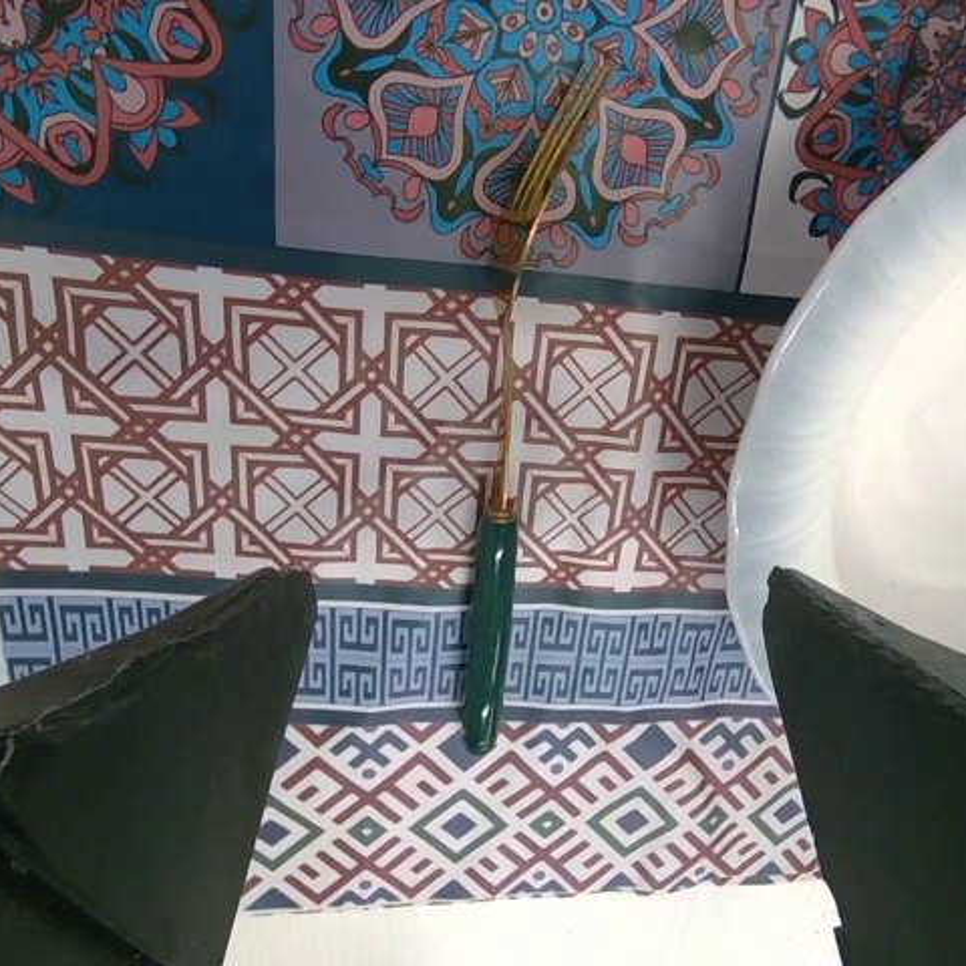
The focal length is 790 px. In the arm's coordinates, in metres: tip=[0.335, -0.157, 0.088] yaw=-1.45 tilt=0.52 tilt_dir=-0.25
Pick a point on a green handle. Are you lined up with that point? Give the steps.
Green handle: at (496, 542)
Spot straight below the gripper: (480, 460)
Offset right in the picture ≈ 0.003 m
Offset up in the picture ≈ -0.023 m
Picture right, in the arm's axes = (cos(yaw), sin(yaw)) = (cos(-1.45), sin(-1.45)) = (0.121, -0.993)
Picture up, in the arm's axes = (-sin(yaw), cos(yaw)) = (0.993, 0.121)
Move = offset right · picture right + offset up · picture up = 0.003 · (0.121, -0.993) + (-0.023) · (0.993, 0.121) = (-0.022, -0.006) m
Goal = tip + move = (0.335, -0.157) + (-0.022, -0.006) = (0.313, -0.163) m
Distance to move = √((-0.022)² + (-0.006)²) = 0.023 m
Lined up (within 0.02 m)? 0.023 ≥ 0.02, so no
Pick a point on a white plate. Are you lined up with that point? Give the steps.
White plate: at (956, 451)
Spot straight below the gripper: (480, 460)
Offset right in the picture ≈ 0.139 m
Offset up in the picture ≈ -0.004 m
Picture right, in the arm's axes = (cos(yaw), sin(yaw)) = (cos(-1.45), sin(-1.45)) = (0.121, -0.993)
Picture up, in the arm's axes = (-sin(yaw), cos(yaw)) = (0.993, 0.121)
Move = offset right · picture right + offset up · picture up = 0.139 · (0.121, -0.993) + (-0.004) · (0.993, 0.121) = (0.013, -0.139) m
Goal = tip + move = (0.335, -0.157) + (0.013, -0.139) = (0.348, -0.296) m
Distance to move = √(0.013² + (-0.139)²) = 0.140 m
Lined up (within 0.02 m)? 0.140 ≥ 0.02, so no
